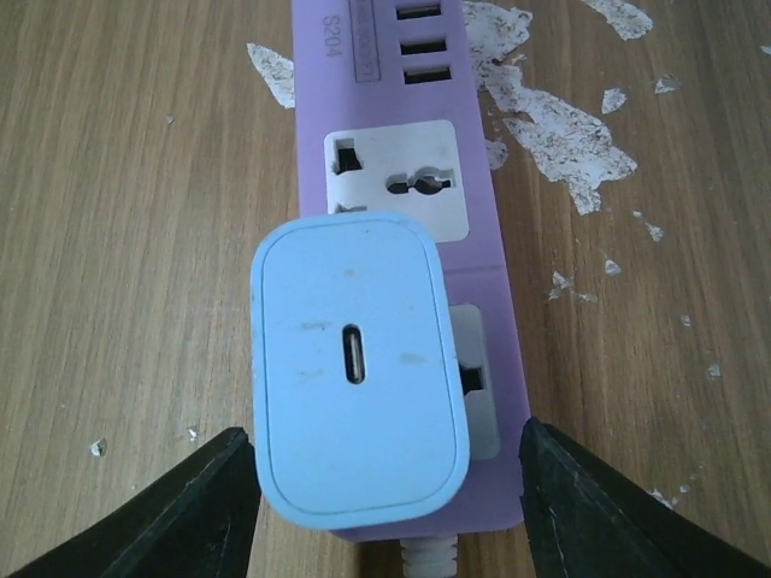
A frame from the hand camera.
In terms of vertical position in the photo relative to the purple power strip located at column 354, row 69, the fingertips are further down.
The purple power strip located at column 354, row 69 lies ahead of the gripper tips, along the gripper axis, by 6.9cm.
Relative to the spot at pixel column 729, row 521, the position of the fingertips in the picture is higher.
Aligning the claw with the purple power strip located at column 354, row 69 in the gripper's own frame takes 0.9cm to the left and 6.9cm up.
